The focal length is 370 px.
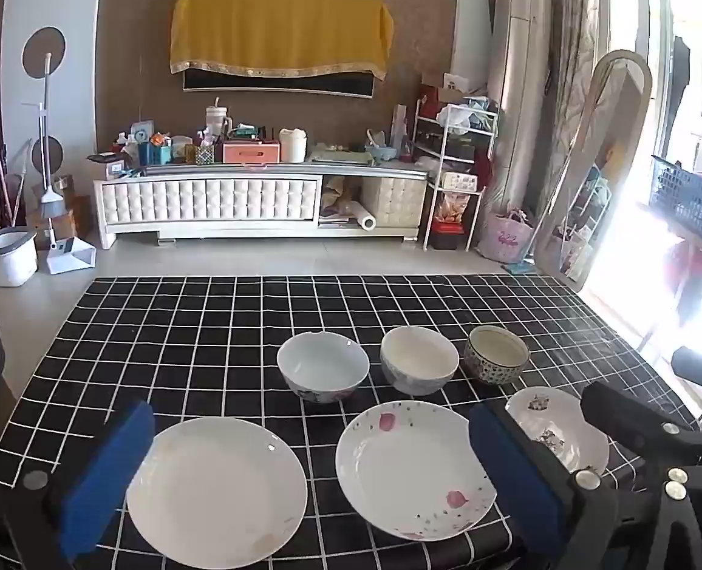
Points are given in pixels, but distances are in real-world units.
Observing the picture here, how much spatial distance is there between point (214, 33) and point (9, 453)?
1.984 m

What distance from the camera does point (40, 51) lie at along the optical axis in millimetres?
1224

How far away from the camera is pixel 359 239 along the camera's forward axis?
2.111m

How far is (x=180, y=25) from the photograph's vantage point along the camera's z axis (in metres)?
1.422

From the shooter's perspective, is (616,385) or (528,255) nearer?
(616,385)

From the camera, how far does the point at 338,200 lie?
2.106 metres

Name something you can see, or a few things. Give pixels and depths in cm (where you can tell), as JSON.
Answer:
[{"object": "white bowl", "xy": [323, 366], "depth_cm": 49.8}, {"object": "cream bowl", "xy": [419, 360], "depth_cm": 53.7}, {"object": "plain white plate", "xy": [216, 490], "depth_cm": 31.9}, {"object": "pink-petal plate", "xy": [416, 469], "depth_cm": 38.7}, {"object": "small patterned plate", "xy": [556, 427], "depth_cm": 46.0}, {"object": "dark patterned bowl", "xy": [497, 354]}]

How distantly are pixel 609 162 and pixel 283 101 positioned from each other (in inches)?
101.11

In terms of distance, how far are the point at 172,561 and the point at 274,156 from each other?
1.703 metres

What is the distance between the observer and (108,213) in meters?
1.565

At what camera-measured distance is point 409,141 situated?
2.134 m

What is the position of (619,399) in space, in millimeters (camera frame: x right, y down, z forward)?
(104, 42, 110)

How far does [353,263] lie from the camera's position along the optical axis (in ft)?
6.037

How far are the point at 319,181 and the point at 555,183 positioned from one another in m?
1.464

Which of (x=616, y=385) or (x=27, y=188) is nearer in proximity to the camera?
(x=616, y=385)

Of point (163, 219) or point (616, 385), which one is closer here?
point (616, 385)

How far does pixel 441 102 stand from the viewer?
1.835 m

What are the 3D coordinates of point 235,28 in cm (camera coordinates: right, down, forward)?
(-55.9, -134.7, 152.7)
